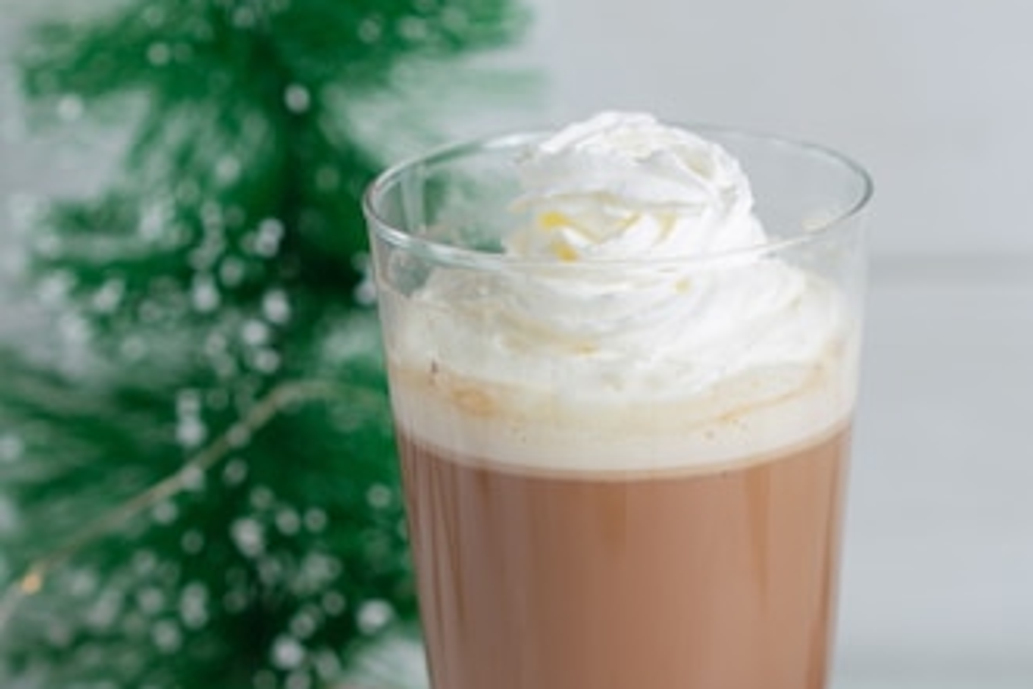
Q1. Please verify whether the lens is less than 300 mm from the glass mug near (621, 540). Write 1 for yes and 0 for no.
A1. 0

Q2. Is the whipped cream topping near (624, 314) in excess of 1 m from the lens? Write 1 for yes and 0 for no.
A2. 0

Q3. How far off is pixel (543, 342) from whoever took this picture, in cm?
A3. Approximately 55.5 cm.

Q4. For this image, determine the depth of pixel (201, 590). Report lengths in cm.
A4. I'd say 73.0 cm.

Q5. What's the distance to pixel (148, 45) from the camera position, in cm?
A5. About 70.1 cm.

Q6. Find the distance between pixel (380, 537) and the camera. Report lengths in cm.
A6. Around 72.9 cm.

